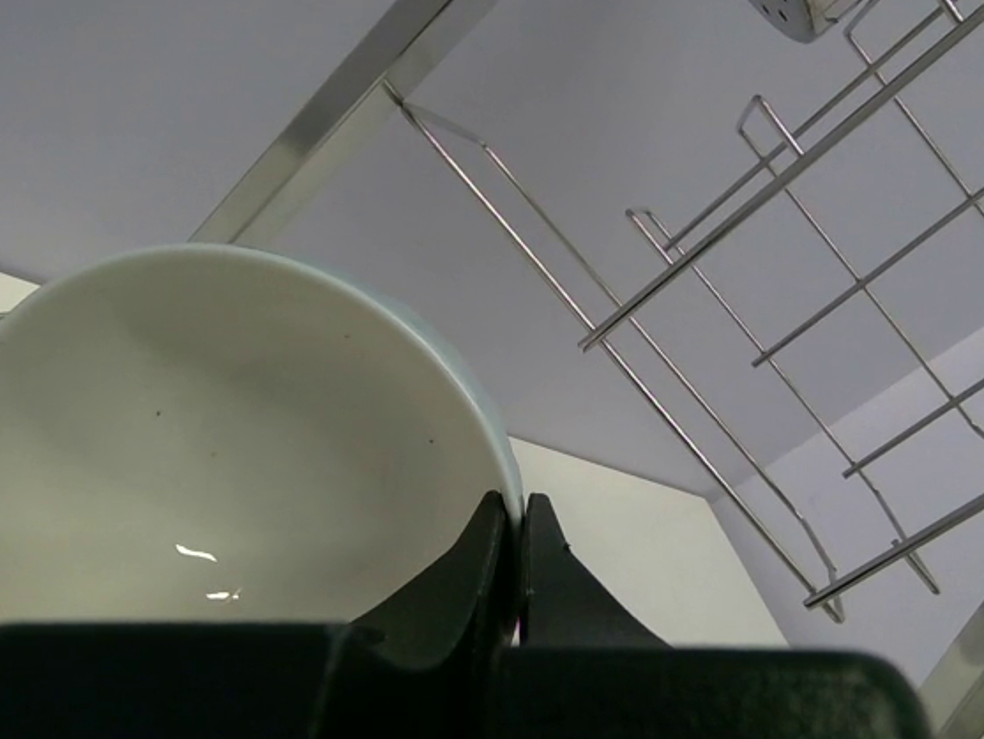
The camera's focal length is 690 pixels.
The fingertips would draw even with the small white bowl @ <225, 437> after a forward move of 19 millimetres.
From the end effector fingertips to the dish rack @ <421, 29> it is 115 millimetres.
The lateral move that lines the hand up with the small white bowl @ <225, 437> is 71 millimetres to the left.
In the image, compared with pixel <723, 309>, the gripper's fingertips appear lower.
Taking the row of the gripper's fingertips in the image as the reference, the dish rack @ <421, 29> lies above it.
